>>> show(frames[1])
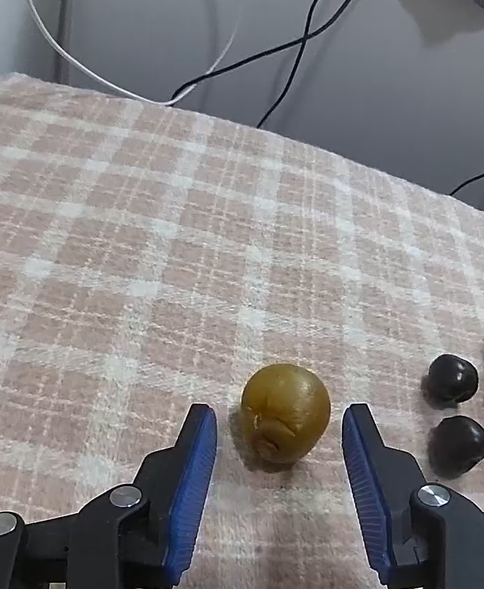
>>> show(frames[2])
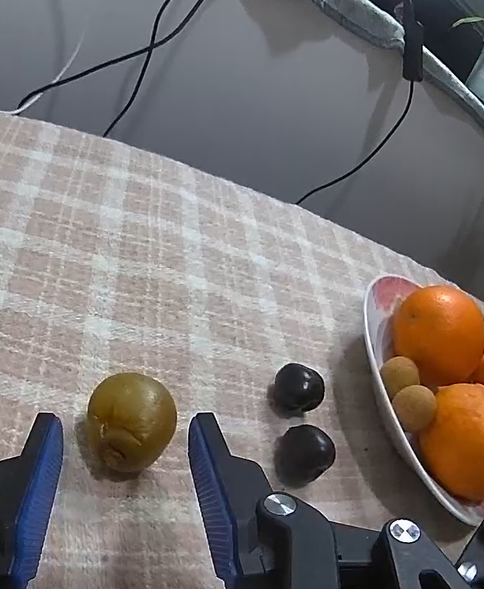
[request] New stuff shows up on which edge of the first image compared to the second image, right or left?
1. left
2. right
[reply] 1.
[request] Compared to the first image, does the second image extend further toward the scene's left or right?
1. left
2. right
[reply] 2.
